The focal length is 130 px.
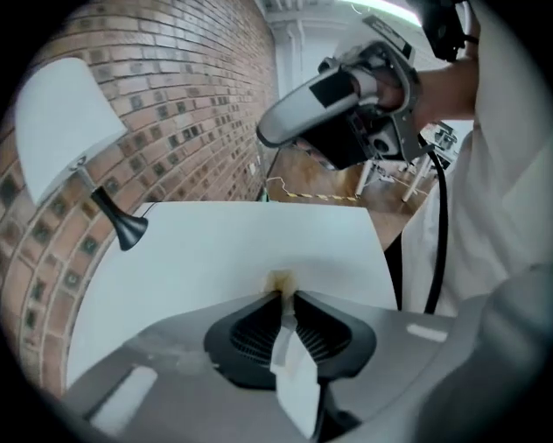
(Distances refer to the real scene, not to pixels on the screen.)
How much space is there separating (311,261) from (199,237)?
182 mm

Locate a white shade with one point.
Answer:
[59, 118]

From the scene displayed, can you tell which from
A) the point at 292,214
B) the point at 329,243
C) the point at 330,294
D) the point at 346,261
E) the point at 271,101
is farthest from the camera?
the point at 271,101

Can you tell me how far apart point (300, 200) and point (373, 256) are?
1.315m

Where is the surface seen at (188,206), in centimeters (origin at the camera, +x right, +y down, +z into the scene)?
(-20.1, -3.6, 27.3)

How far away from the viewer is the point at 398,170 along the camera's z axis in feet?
6.073

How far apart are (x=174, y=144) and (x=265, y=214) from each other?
0.512 metres

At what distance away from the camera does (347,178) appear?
170.5cm

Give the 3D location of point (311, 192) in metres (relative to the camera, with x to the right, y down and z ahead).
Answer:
(0.418, -0.350, 1.520)

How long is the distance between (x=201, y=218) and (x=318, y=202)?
130.1 centimetres

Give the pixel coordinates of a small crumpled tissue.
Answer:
(281, 280)

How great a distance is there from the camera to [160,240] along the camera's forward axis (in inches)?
8.31

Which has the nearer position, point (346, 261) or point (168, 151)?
point (346, 261)

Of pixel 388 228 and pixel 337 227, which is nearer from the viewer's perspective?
pixel 337 227

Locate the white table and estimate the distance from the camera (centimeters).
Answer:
(218, 251), 18.7 centimeters

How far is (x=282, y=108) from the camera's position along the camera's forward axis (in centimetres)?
7.8

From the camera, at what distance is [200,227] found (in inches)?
8.83

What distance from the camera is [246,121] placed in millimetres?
975

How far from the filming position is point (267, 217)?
0.225 m

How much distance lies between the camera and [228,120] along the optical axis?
0.734m
